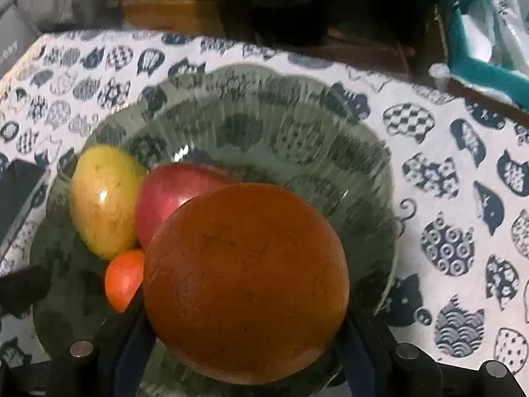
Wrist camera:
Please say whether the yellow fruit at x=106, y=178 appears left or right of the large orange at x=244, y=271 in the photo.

left

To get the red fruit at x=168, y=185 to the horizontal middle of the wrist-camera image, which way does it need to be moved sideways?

right

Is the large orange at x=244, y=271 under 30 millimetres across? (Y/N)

N

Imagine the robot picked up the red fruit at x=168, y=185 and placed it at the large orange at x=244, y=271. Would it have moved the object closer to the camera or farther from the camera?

closer

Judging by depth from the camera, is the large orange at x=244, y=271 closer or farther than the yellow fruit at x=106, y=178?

closer

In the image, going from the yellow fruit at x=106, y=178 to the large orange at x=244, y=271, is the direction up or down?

down

